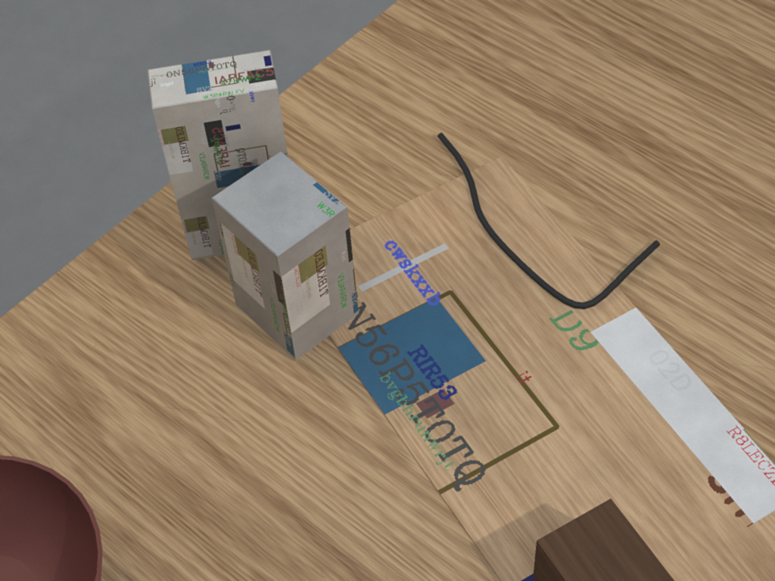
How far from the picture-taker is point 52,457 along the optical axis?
3.164 feet

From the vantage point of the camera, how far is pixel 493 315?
40.16 inches

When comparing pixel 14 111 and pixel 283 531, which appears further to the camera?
pixel 14 111

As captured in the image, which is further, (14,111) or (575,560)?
(14,111)

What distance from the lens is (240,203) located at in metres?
0.930

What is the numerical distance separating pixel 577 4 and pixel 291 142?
0.303 metres

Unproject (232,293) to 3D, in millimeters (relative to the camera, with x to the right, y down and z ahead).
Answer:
(-121, 2, 1046)

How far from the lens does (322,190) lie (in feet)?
3.064

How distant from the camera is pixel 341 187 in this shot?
3.631ft

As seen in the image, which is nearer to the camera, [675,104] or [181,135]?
[181,135]

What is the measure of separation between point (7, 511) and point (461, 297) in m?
0.366

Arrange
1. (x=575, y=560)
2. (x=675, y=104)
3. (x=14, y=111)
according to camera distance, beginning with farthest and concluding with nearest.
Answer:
(x=14, y=111) > (x=675, y=104) > (x=575, y=560)

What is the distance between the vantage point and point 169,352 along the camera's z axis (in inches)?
39.96

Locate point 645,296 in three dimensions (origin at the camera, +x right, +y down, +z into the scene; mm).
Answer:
(197, 4, 1027)

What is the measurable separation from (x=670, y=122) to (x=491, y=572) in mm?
441

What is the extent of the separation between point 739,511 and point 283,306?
0.345 m

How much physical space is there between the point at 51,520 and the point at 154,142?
5.239ft

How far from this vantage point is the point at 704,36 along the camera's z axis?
1195 millimetres

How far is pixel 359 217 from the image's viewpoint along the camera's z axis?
1086 mm

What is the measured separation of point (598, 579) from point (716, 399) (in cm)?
20.0

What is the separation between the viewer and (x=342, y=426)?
969 mm

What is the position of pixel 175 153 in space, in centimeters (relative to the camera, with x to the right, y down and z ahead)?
(-15.3, -9.9, 96.8)

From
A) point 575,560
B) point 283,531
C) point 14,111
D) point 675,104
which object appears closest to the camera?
point 575,560
